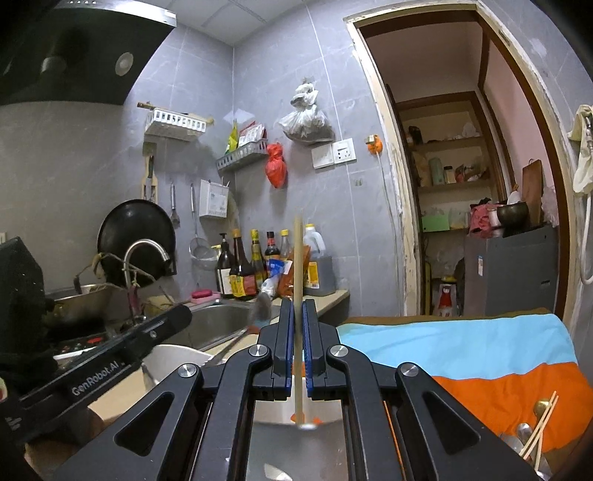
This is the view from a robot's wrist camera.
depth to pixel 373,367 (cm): 7.1
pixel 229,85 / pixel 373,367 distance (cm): 147.3
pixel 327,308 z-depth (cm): 66.5
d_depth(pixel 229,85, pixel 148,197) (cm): 34.9
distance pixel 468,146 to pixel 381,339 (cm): 207.0
